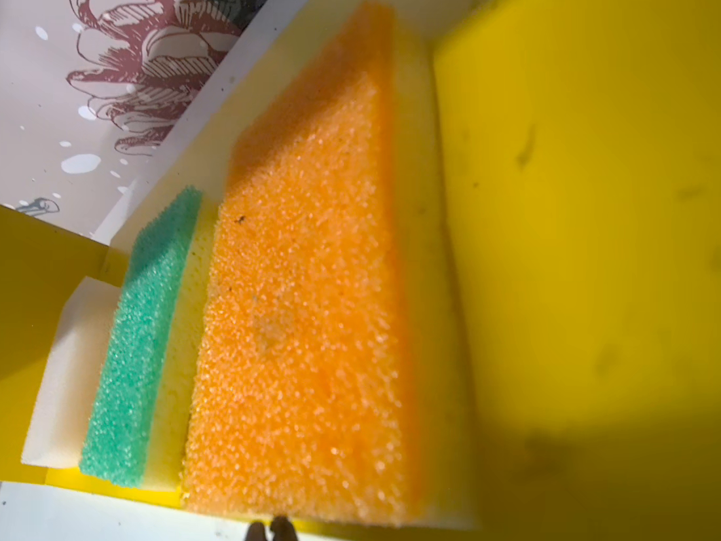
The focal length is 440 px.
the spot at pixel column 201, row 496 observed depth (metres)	0.11
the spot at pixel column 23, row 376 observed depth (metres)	0.30
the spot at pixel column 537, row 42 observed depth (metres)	0.10
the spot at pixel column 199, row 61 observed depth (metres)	0.37
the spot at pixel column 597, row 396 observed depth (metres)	0.07
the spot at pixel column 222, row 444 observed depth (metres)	0.11
